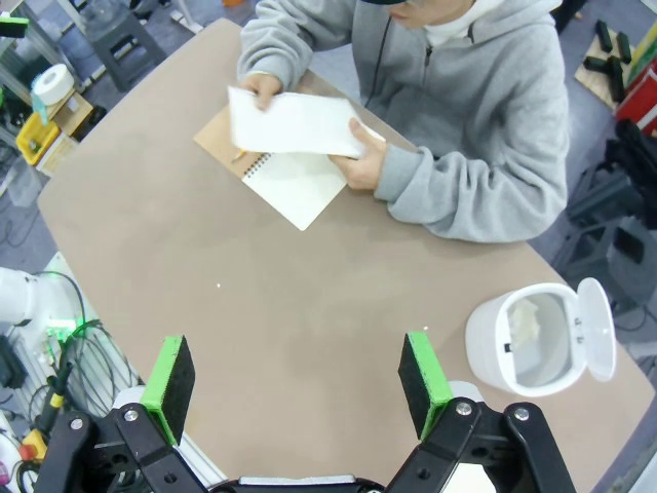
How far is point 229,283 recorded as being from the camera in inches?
22.46

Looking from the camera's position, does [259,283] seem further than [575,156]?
No

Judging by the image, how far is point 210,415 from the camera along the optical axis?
525 millimetres

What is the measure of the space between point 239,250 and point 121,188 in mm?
285

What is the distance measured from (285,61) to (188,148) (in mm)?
236

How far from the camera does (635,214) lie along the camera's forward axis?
3.490 ft

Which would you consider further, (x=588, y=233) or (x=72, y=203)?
(x=588, y=233)

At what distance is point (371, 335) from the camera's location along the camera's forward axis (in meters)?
0.534

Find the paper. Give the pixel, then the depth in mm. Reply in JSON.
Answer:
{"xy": [298, 123], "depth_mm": 534}

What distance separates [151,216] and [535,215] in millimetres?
626

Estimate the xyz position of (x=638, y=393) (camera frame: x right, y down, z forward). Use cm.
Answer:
(55.0, 24.8, 46.3)

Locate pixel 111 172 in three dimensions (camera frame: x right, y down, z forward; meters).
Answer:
(-0.430, -0.163, 0.641)

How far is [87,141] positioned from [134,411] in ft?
2.623

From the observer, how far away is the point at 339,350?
53.4 centimetres

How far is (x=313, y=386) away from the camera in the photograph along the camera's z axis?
20.65 inches

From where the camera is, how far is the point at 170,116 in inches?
25.87

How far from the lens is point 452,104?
0.615 metres
